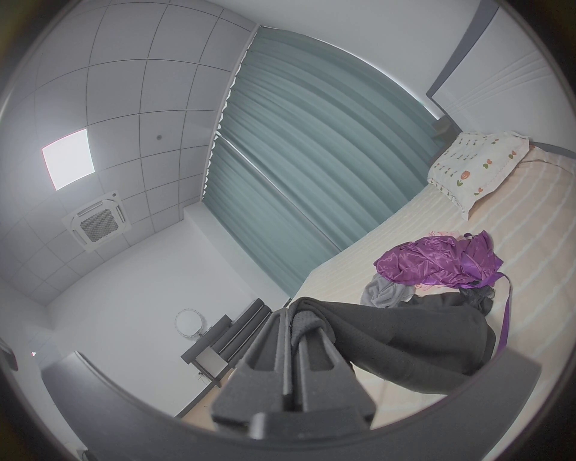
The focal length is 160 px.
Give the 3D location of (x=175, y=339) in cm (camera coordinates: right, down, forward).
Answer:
(-185.6, 180.4, 190.2)

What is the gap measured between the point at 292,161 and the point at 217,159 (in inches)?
56.91

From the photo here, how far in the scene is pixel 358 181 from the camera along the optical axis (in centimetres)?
143.1

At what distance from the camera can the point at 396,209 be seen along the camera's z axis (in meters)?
1.34

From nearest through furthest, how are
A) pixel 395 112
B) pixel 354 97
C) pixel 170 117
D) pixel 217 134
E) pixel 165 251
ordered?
1. pixel 395 112
2. pixel 354 97
3. pixel 170 117
4. pixel 217 134
5. pixel 165 251

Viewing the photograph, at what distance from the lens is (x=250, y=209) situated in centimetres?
244.4

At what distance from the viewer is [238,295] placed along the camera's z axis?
2795 mm

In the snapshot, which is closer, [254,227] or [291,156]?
[291,156]

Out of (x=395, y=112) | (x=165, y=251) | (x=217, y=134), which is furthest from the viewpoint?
(x=165, y=251)

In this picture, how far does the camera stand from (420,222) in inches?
26.44

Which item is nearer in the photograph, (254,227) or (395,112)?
(395,112)

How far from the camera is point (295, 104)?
1.37 m

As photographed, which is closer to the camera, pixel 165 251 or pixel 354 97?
pixel 354 97

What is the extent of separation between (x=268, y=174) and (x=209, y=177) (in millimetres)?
1469

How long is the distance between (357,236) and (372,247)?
752mm

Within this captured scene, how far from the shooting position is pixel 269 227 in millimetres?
2401

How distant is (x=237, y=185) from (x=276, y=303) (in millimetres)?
2231

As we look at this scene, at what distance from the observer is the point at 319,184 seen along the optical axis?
1.67m

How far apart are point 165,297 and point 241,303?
141.5 centimetres

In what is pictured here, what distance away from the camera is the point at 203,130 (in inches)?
75.12

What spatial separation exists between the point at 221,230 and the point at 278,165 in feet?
6.32

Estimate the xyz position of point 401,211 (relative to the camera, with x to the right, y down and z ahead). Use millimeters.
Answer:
(857, -147, 1003)

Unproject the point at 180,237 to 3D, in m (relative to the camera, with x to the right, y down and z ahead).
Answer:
(-2.255, 0.142, 2.886)
